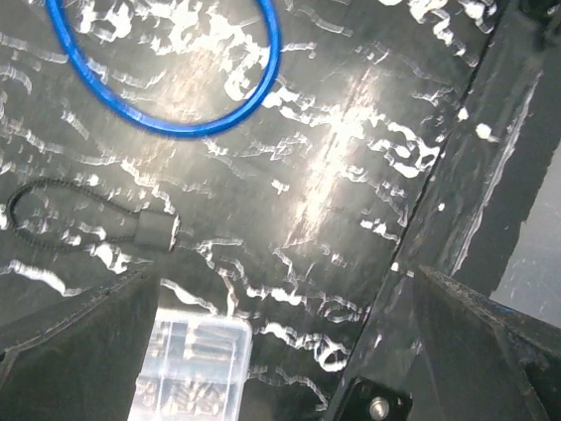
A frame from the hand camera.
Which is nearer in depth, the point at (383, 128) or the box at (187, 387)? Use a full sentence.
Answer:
Between the point at (383, 128) and the box at (187, 387), the one that comes first in depth is the box at (187, 387).
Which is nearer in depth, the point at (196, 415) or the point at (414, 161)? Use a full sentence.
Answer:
Between the point at (196, 415) and the point at (414, 161), the one that comes first in depth is the point at (196, 415).
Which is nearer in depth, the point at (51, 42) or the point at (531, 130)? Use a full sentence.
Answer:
Between the point at (51, 42) and the point at (531, 130), the one that comes first in depth is the point at (51, 42).
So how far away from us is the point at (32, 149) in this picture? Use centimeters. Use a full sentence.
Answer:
From the viewpoint of this photo, the point at (32, 149) is 36.5cm away.
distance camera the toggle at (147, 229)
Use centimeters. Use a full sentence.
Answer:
Seen from the camera, the toggle at (147, 229) lies at a depth of 37.7cm.
